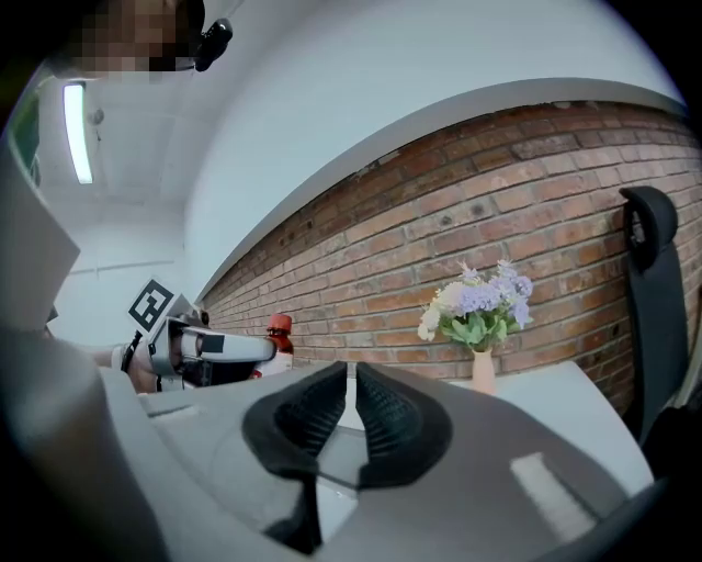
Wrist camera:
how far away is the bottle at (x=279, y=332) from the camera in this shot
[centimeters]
19.4 cm.
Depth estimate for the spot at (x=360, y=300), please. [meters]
0.547 m.
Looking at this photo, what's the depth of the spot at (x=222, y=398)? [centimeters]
4.9 cm.
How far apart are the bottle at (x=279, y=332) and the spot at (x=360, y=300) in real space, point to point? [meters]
0.374 m.
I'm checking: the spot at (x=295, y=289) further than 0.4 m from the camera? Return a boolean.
True
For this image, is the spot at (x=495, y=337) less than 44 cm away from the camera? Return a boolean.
True
